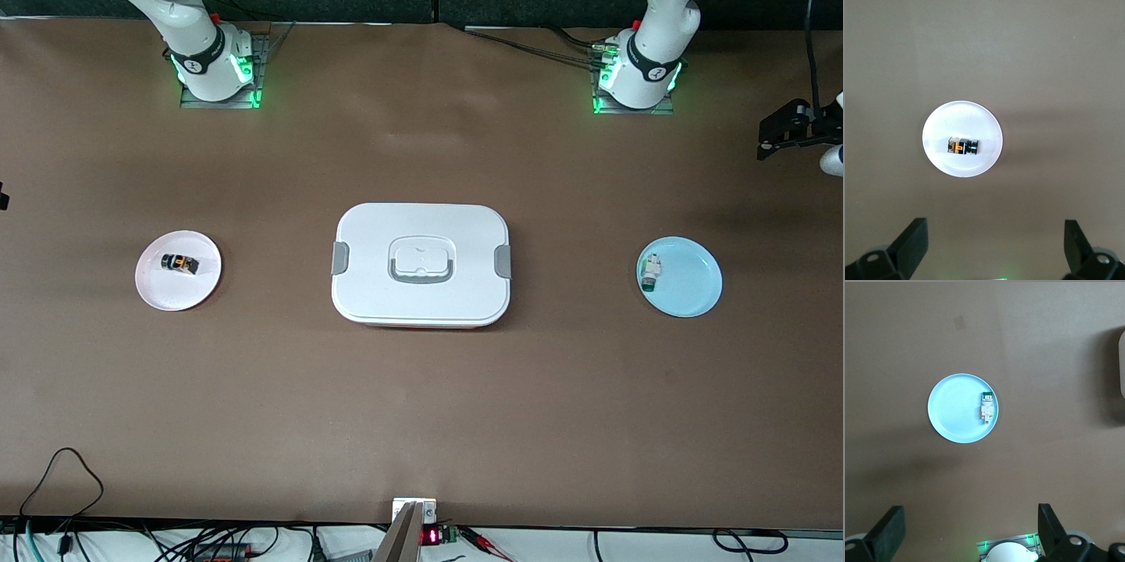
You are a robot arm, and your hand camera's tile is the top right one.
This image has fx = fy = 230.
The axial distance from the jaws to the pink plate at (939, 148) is 0.398 m.
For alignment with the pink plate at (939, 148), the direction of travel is left.
